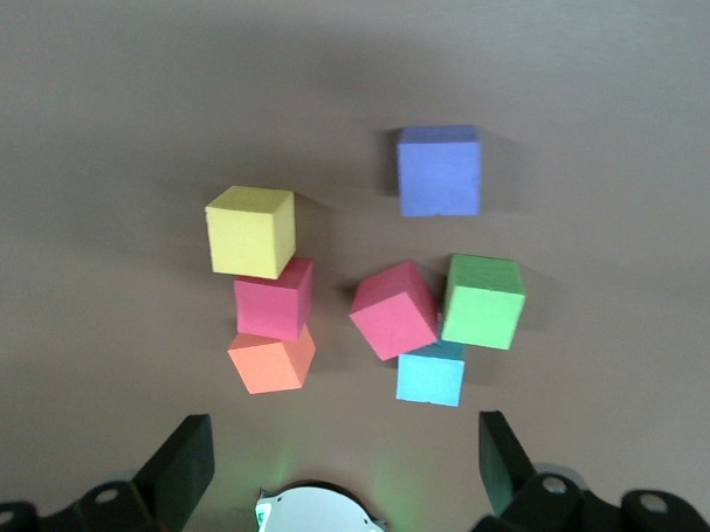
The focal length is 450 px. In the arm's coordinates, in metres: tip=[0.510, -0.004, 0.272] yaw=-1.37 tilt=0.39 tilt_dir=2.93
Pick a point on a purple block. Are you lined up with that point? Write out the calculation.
Purple block: at (438, 157)
Going straight down, the gripper lands at: (403, 205)
Offset right in the image: about 0.025 m
Offset up in the image: about 0.039 m
Image right, in the arm's axes = (cos(yaw), sin(yaw)) = (cos(-1.37), sin(-1.37)) = (0.199, -0.980)
Image up, in the arm's axes = (-sin(yaw), cos(yaw)) = (0.980, 0.199)
Move = offset right * image right + offset up * image up = 0.025 * (0.199, -0.980) + 0.039 * (0.980, 0.199) = (0.043, -0.017) m
Goal = tip + move = (0.510, -0.004) + (0.043, -0.017) = (0.553, -0.021) m
Length of the move = sqrt(0.043^2 + (-0.017)^2) = 0.046 m
Lined up (within 0.02 m)? 0.046 >= 0.02, so no
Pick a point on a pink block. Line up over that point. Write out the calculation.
Pink block: at (393, 310)
Going straight down, the gripper lands at: (403, 205)
Offset right in the image: about -0.007 m
Offset up in the image: about -0.100 m
Image right, in the arm's axes = (cos(yaw), sin(yaw)) = (cos(-1.37), sin(-1.37)) = (0.199, -0.980)
Image up, in the arm's axes = (-sin(yaw), cos(yaw)) = (0.980, 0.199)
Move = offset right * image right + offset up * image up = -0.007 * (0.199, -0.980) + (-0.100) * (0.980, 0.199) = (-0.099, -0.013) m
Goal = tip + move = (0.510, -0.004) + (-0.099, -0.013) = (0.411, -0.017) m
Length of the move = sqrt((-0.099)^2 + (-0.013)^2) = 0.100 m
Lined up before the move (within 0.02 m)? 0.100 >= 0.02, so no
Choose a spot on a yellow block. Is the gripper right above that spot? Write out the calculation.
Yellow block: at (250, 219)
Going straight down, the gripper lands at: (403, 205)
Offset right in the image: about -0.126 m
Offset up in the image: about -0.016 m
Image right, in the arm's axes = (cos(yaw), sin(yaw)) = (cos(-1.37), sin(-1.37)) = (0.199, -0.980)
Image up, in the arm's axes = (-sin(yaw), cos(yaw)) = (0.980, 0.199)
Move = offset right * image right + offset up * image up = -0.126 * (0.199, -0.980) + (-0.016) * (0.980, 0.199) = (-0.041, 0.120) m
Goal = tip + move = (0.510, -0.004) + (-0.041, 0.120) = (0.469, 0.116) m
Length of the move = sqrt((-0.041)^2 + 0.120^2) = 0.127 m
Lined up (within 0.02 m)? 0.127 >= 0.02, so no
